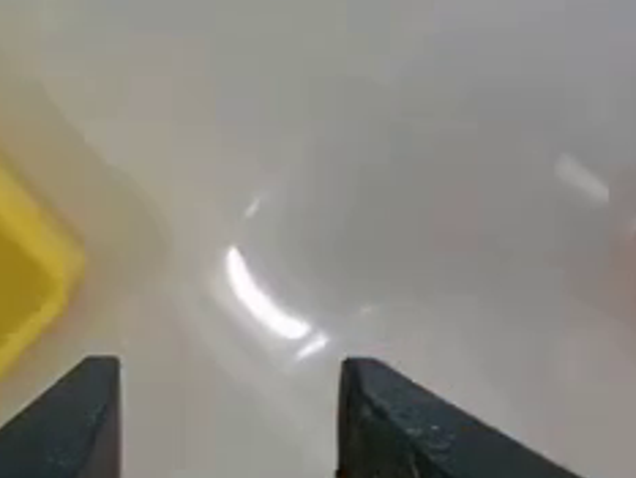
What's the range from the camera to pixel (156, 148)?
[1] 85.4 centimeters
[2] 28.0 centimeters
[3] 48.9 centimeters
[4] 16.0 centimeters
2
Depth to pixel (421, 157), please.
[1] 45.7 centimeters
[2] 15.9 centimeters
[3] 27.0 centimeters
3
Estimate the camera's range to pixel (263, 187).
[1] 14.7 centimeters
[2] 7.8 centimeters
[3] 27.6 centimeters
[4] 4.1 centimeters
3
Can you tell how far pixel (66, 345) is from the camera?
[1] 28.8 centimeters
[2] 13.5 centimeters
1
how far away is pixel (113, 55) from the camera in this shot
[1] 27.9 centimeters
[2] 13.4 centimeters
[3] 6.5 centimeters
[4] 58.1 centimeters
1
